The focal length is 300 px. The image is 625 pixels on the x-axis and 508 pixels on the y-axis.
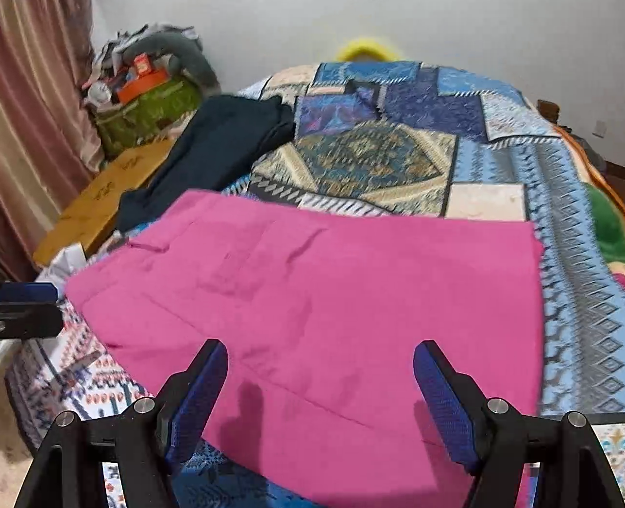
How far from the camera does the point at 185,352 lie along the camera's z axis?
14.5 cm

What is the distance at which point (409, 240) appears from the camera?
252 millimetres

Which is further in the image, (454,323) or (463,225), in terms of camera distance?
(463,225)

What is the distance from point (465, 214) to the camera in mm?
284

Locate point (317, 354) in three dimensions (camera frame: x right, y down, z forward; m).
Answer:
(0.003, 0.056, 0.162)

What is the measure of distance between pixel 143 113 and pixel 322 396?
64.35 inches

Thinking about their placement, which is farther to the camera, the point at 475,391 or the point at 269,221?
the point at 269,221

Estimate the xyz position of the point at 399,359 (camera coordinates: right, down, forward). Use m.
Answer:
(0.050, 0.060, 0.159)

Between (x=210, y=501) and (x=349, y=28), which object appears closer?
(x=210, y=501)

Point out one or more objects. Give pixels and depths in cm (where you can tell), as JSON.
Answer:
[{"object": "wooden board", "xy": [104, 195], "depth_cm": 66.1}, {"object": "green bag", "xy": [148, 110], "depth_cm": 124.5}, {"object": "pink curtain", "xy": [7, 109]}]

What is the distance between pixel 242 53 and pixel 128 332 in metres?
1.663

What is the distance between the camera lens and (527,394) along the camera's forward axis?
130 mm

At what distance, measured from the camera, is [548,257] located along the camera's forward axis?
8.37 inches

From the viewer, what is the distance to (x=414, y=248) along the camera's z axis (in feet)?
0.790

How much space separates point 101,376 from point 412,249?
0.242m

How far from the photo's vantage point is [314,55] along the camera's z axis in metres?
1.255

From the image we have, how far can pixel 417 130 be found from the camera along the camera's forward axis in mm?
381

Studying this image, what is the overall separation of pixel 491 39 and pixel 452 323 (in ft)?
4.675
